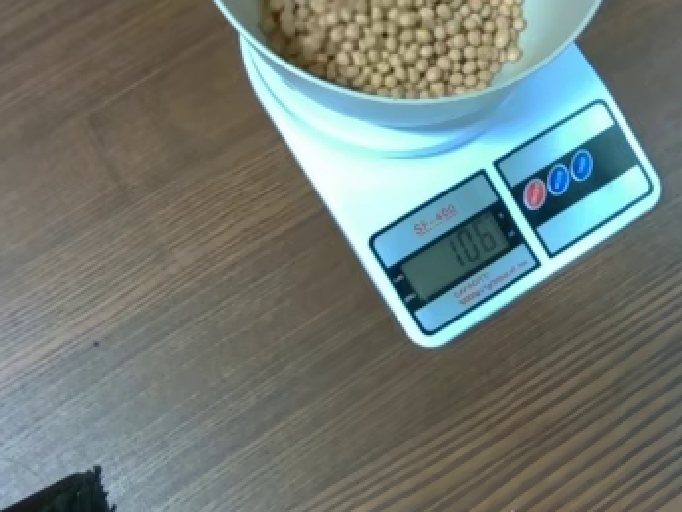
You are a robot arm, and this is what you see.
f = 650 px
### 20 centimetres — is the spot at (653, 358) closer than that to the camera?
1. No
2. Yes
1

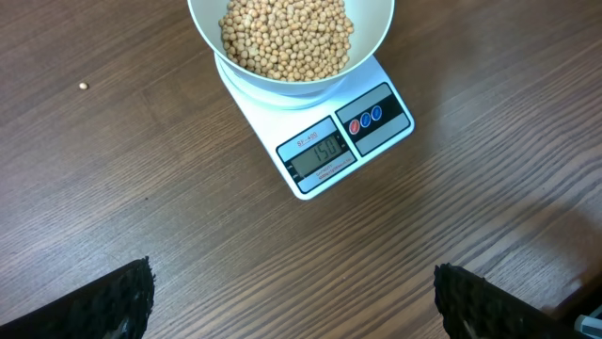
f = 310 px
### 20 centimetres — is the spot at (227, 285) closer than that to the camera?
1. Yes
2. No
2

